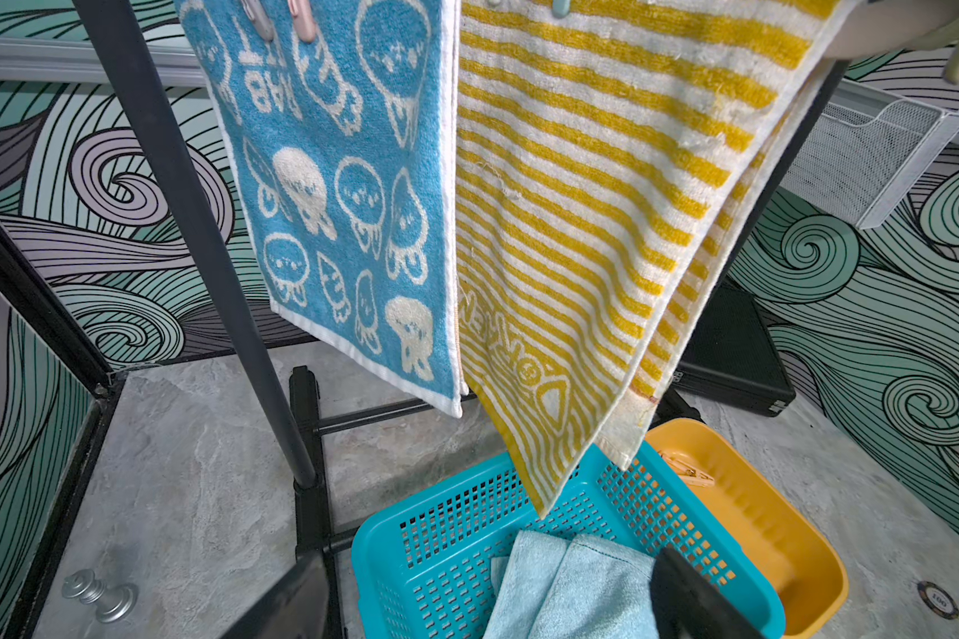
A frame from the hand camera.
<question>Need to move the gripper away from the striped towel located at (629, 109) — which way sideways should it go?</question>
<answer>left</answer>
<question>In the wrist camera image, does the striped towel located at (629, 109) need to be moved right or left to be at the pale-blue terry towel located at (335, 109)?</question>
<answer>left</answer>
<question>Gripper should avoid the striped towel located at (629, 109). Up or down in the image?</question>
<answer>down</answer>
